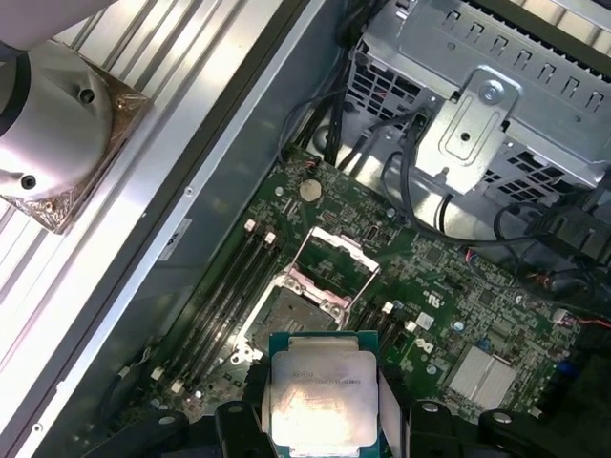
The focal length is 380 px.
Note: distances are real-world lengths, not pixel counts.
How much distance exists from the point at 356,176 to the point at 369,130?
4.4 centimetres

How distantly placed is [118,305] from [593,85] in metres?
0.330

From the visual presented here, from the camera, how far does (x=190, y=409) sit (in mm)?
327

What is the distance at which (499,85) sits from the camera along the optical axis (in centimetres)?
26.0

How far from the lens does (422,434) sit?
0.318 ft

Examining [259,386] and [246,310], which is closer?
[259,386]

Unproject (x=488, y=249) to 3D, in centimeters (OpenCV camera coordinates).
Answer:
(16.9, 1.5, 34.4)

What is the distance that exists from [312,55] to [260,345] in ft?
0.772

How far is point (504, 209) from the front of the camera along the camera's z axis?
0.323 m

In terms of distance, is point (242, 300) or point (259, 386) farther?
point (242, 300)

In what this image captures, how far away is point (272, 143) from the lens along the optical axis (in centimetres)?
30.4

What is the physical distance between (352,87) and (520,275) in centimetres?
21.9

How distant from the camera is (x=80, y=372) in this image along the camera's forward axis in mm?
185

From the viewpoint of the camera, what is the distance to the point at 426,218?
1.149ft

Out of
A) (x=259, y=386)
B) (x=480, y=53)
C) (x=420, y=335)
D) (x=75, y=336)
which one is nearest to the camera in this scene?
(x=259, y=386)

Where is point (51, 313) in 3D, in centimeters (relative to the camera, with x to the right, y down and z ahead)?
(-24.1, 7.7, 35.9)

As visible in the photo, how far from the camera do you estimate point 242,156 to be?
239 millimetres

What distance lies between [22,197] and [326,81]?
299mm

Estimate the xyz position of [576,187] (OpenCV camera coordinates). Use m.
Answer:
(0.196, -0.033, 0.269)

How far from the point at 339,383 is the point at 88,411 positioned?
0.209 meters

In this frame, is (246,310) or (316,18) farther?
(246,310)

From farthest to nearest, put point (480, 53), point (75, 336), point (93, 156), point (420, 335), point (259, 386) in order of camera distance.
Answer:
point (93, 156) → point (420, 335) → point (480, 53) → point (75, 336) → point (259, 386)

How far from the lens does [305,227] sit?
1.107 ft
